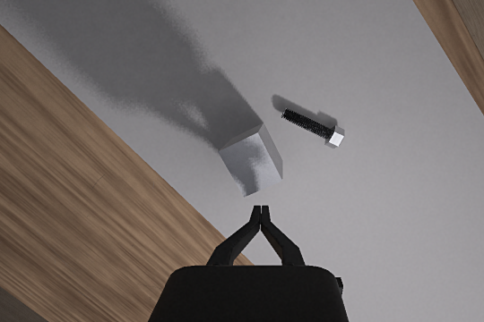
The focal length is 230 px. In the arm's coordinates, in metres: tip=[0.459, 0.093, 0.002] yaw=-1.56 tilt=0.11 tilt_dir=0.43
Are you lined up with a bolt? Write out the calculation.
Bolt: pixel (330, 134)
Going straight down, the gripper lands at: (265, 189)
Gap right in the image ≈ 0.055 m
Gap up in the image ≈ 0.054 m
Image right, in the arm's axes = (cos(yaw), sin(yaw)) = (cos(-1.56), sin(-1.56)) = (0.011, -1.000)
Image up, in the arm's axes = (-sin(yaw), cos(yaw)) = (1.000, 0.011)
Move = gap right × image right + gap up × image up = 0.055 × (0.011, -1.000) + 0.054 × (1.000, 0.011) = (0.055, -0.054) m
New position = tip + move = (0.459, 0.093) + (0.055, -0.054) = (0.514, 0.039) m
Length of the move = √(0.055² + (-0.054)²) = 0.077 m
Lined up (within 0.02 m)? 0.077 ≥ 0.02, so no
